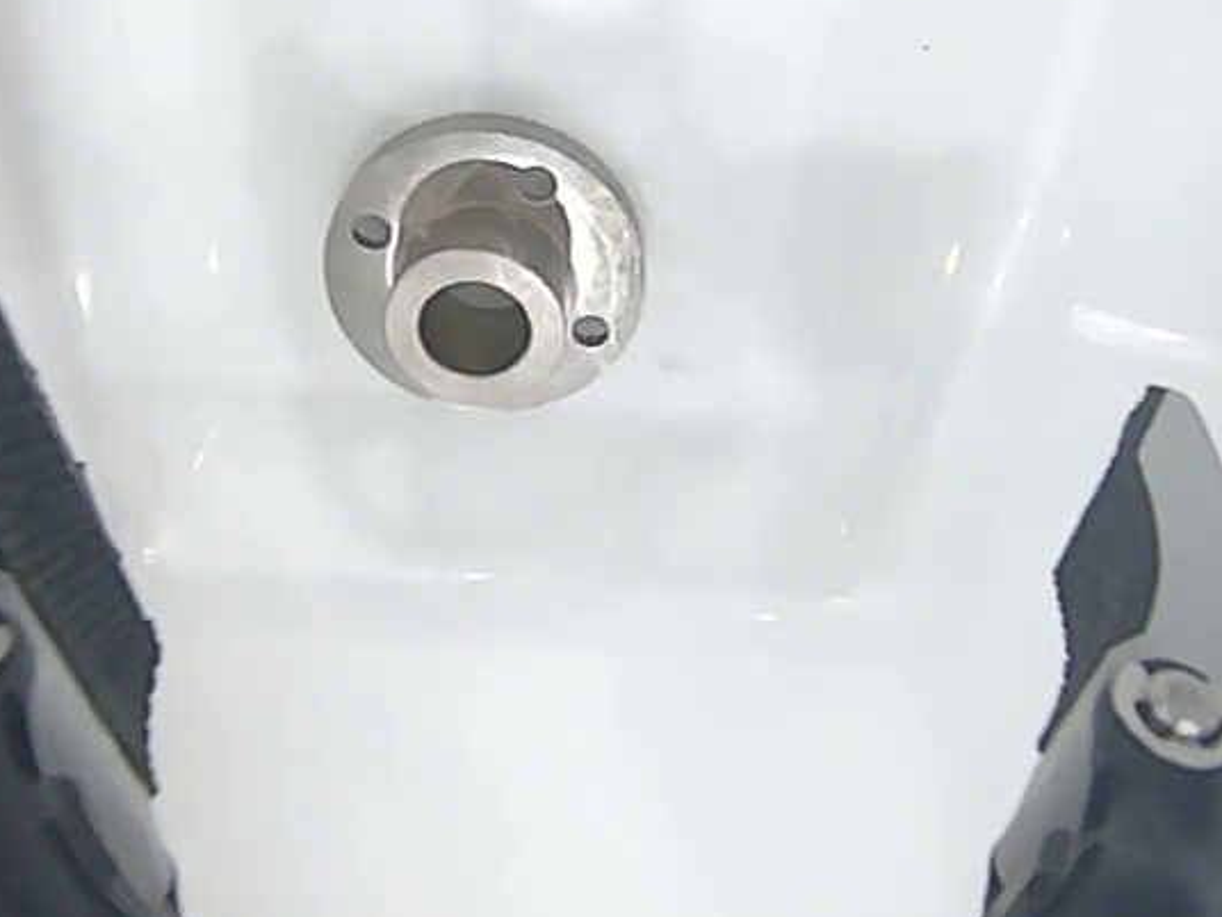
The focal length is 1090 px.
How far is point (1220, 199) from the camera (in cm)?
18.4
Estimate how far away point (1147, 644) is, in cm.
9.1
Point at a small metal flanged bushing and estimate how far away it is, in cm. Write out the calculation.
Location: (482, 254)
Edges: (324, 261), (644, 261)
Size in pixels = 644 − 324 = 320 px
Physical size ≈ 5.5 cm
Depth = focal length × physical size ÷ size in pixels = 1090 × 5.5 ÷ 320 = 18.7 cm
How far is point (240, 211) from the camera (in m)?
0.19
